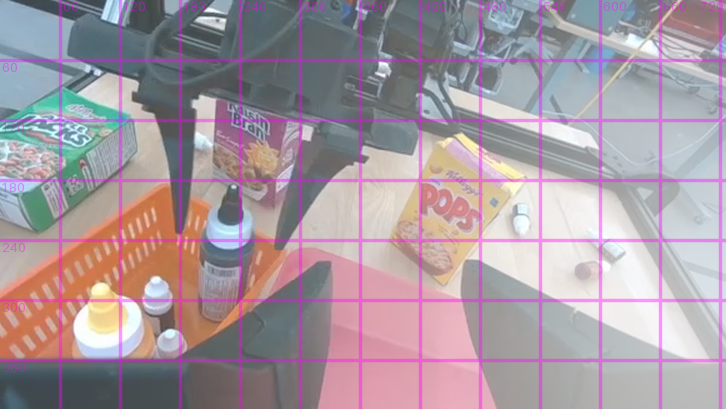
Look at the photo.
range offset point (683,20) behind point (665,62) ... 6.0 feet
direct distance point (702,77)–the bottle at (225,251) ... 8.2 feet
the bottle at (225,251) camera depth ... 0.8 feet
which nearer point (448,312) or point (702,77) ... point (448,312)
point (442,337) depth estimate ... 1.0 feet
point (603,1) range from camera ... 6.0 feet
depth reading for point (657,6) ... 7.0 feet
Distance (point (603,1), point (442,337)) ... 6.9 feet
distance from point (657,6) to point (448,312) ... 8.6 feet
